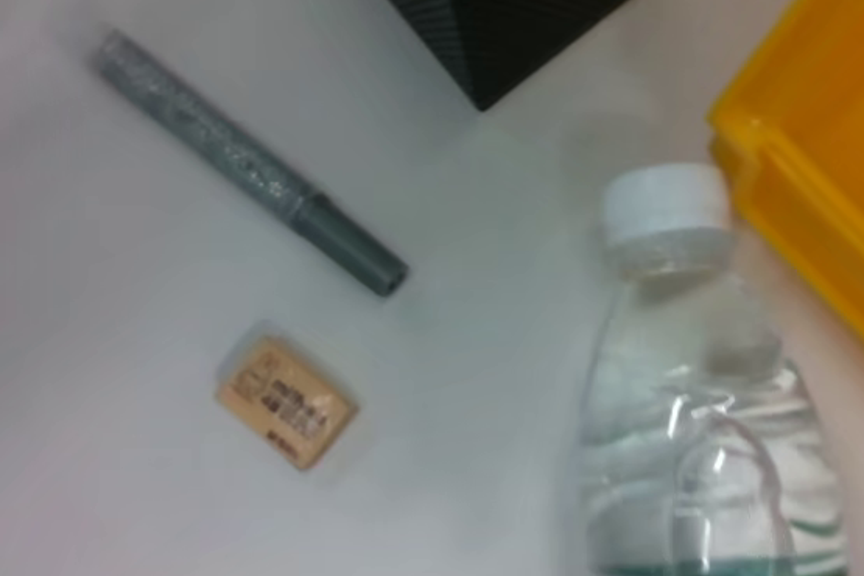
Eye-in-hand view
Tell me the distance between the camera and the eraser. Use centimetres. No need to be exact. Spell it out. Twenty-five centimetres
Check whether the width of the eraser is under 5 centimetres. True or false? True
